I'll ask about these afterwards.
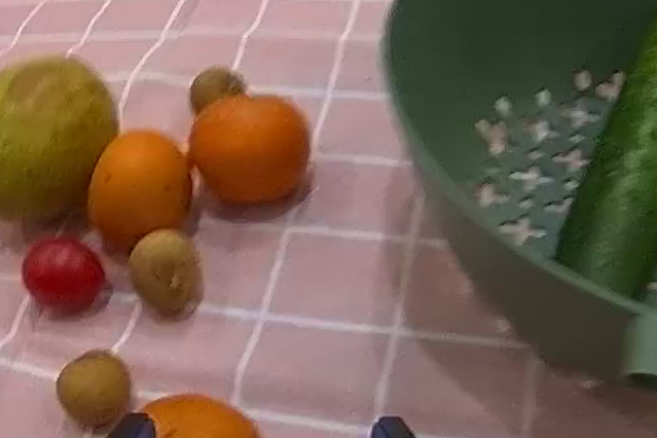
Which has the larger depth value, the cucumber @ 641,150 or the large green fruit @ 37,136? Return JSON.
{"result": "large green fruit"}
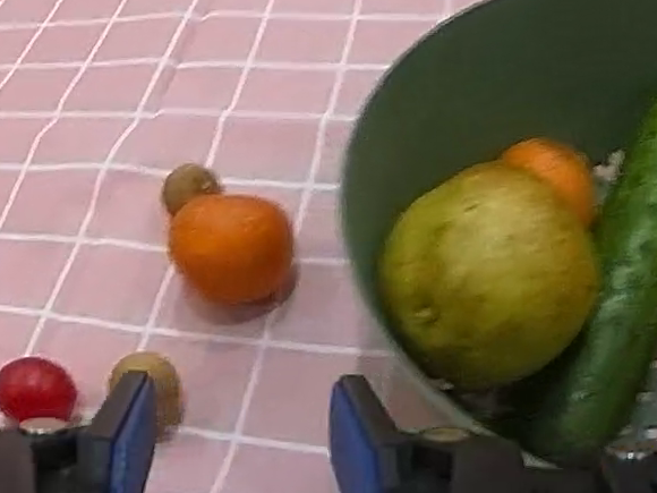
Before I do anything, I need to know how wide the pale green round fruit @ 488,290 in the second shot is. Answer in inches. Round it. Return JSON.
{"result_in": 2}
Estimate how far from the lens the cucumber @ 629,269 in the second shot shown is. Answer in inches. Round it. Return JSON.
{"result_in": 10}
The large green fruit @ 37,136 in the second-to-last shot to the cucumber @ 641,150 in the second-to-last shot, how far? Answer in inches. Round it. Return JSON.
{"result_in": 8}
